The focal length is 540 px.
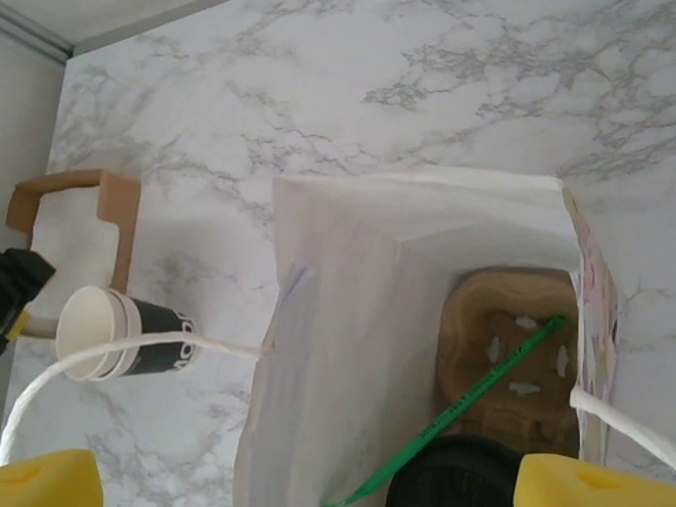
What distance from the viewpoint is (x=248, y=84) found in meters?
0.623

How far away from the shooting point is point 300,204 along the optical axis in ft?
0.741

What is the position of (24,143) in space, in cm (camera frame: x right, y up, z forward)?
(-50.0, 17.6, 83.3)

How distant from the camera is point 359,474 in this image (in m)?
0.305

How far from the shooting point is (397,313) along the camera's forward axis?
33.9cm

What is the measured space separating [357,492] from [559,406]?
175 mm

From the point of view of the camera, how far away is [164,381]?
0.595 metres

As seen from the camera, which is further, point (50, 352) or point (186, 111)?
point (50, 352)

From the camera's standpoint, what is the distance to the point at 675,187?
0.388 m

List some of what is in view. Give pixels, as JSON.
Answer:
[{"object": "green stick", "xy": [470, 390]}, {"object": "rope handle", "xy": [230, 344]}]

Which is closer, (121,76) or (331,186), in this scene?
(331,186)

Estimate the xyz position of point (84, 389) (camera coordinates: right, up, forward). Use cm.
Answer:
(-32.2, -17.3, 66.2)

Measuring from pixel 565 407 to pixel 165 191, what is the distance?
1.638ft

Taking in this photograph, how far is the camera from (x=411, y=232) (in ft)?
0.989

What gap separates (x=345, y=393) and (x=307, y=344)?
2.28 inches

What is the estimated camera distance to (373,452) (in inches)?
12.64

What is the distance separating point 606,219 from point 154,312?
40.5cm

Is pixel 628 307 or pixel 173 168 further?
pixel 173 168
